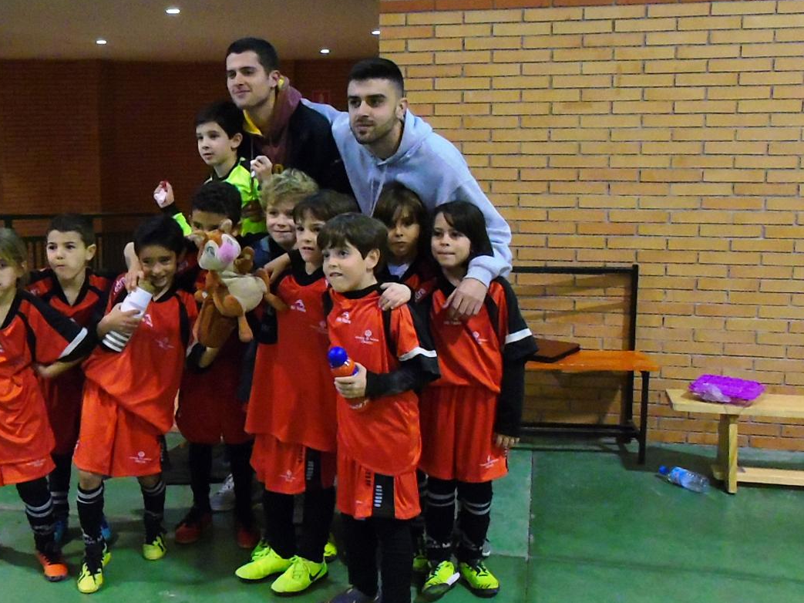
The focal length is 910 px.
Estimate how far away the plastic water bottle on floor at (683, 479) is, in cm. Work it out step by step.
Endpoints: (658, 468), (709, 487)
Physical size ≈ 30.4 cm
Size in the image = √((709 - 658)² + (487 - 468)²) = 54 px
Depth = focal length · physical size / size in the image = 910 · 30.4 / 54 = 512.3 cm
